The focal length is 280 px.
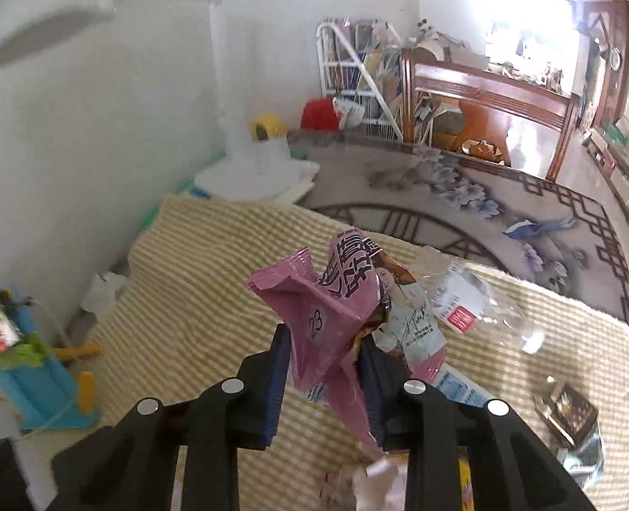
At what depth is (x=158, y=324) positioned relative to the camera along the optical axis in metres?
0.307

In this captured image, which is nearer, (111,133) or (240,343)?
(240,343)

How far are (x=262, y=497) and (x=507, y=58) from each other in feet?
17.714

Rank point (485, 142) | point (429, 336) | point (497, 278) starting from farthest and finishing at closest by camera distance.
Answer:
1. point (485, 142)
2. point (497, 278)
3. point (429, 336)

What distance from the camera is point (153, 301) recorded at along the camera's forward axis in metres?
0.330

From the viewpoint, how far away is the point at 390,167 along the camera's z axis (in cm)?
49.6

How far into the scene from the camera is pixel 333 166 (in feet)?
1.689

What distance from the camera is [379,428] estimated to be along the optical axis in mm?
68

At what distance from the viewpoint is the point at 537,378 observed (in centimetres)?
20.7

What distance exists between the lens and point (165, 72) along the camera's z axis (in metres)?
0.400

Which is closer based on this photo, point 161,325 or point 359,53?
point 161,325

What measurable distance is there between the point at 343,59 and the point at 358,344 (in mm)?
1019

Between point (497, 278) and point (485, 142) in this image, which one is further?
point (485, 142)

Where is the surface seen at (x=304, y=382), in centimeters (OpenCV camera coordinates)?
(-0.4, 5.4, 11.1)

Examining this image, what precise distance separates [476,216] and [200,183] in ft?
1.548

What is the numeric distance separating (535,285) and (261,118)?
457 millimetres

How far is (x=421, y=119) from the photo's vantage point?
21.91 inches

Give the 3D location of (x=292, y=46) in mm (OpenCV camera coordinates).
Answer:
(-74, -663, 714)

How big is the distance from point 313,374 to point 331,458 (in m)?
0.158

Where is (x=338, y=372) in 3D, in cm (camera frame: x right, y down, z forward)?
(1.0, 4.8, 10.8)

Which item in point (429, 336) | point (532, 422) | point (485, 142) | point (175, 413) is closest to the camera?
point (175, 413)

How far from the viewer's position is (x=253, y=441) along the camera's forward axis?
63 millimetres

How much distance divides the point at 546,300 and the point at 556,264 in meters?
0.084
